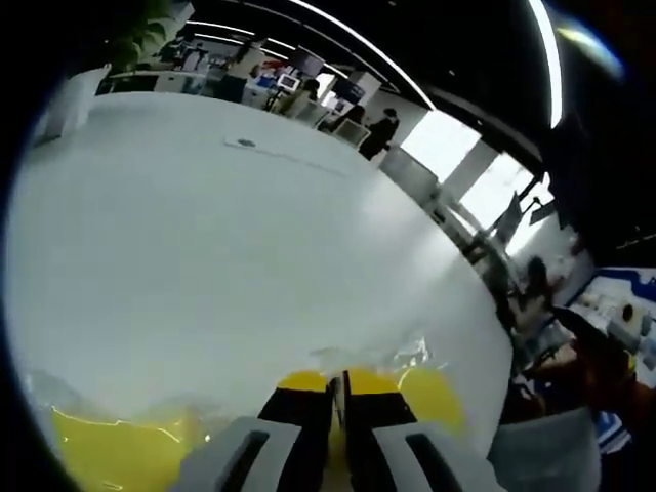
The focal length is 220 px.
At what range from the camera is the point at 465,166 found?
12.853 ft

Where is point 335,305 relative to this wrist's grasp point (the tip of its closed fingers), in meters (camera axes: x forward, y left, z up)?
(0.060, 0.001, 0.017)

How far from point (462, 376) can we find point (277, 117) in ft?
3.233

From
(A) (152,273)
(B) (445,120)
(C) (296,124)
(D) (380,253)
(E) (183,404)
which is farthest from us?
(B) (445,120)

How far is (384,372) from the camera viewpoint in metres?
0.159

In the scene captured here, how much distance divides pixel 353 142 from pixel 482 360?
10.210ft

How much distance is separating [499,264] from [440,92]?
4.722 m

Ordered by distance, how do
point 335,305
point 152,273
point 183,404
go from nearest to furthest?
point 183,404, point 152,273, point 335,305

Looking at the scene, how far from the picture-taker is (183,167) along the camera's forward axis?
0.630 feet

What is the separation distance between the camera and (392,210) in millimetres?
505

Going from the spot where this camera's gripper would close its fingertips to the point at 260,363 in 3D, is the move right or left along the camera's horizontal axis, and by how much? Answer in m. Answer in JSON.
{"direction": "left", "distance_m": 0.044}

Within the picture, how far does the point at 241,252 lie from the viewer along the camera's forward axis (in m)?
0.165

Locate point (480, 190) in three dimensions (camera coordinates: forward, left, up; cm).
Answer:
(377.5, -305.2, 167.0)

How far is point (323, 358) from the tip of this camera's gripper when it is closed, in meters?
0.023

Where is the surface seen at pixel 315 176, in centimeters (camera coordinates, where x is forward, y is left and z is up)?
(38.5, 4.6, 17.1)

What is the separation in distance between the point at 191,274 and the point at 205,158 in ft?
0.671

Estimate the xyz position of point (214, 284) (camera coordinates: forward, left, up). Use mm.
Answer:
(132, 86, -12)

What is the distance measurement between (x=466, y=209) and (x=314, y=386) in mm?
4920

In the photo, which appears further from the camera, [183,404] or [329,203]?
[329,203]

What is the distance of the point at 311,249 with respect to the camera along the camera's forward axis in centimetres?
22.0

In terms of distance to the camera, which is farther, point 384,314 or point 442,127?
point 442,127

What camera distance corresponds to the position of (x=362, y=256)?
26.7 cm

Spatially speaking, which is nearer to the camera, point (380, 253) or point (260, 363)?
point (260, 363)

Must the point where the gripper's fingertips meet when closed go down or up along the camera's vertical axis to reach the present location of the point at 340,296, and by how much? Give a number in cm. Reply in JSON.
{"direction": "up", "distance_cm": 2.4}

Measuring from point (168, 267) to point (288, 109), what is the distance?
2.771 meters

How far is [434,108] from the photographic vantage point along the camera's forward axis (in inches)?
158.99

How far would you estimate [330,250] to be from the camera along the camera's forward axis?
23.7 cm
